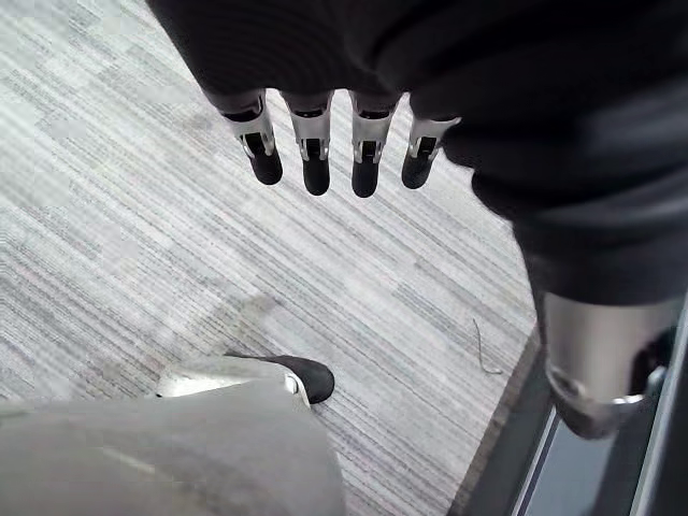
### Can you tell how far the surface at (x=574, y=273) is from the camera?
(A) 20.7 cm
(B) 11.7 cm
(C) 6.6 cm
(C)

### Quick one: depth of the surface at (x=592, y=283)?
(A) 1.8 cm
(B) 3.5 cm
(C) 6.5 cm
(C)

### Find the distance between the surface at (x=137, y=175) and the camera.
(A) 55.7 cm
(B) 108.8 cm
(A)

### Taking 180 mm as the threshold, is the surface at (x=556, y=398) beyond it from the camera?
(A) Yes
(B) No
(B)

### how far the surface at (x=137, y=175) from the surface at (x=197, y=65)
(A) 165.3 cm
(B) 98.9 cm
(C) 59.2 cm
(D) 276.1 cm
(C)

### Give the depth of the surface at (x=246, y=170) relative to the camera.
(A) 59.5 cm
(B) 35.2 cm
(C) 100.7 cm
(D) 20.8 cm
(A)

